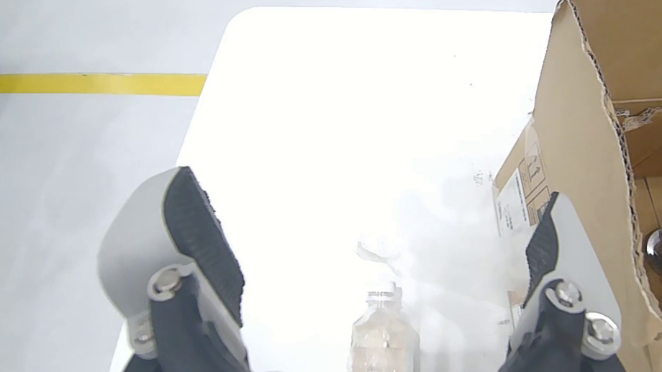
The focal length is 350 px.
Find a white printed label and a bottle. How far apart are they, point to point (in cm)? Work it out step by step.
White printed label: at (511, 202), depth ≈ 35.3 cm
Bottle: at (383, 337), depth ≈ 32.8 cm
Difference across the image ≈ 18.4 cm
Depth difference = 35.3 - 32.8 = 2.5 cm
Straight-line distance = √(difference across the image² + depth difference²) = √(18.4² + 2.5²) = 18.6 cm
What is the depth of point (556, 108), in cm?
23.6
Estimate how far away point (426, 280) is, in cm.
38.1
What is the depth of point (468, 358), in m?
0.35
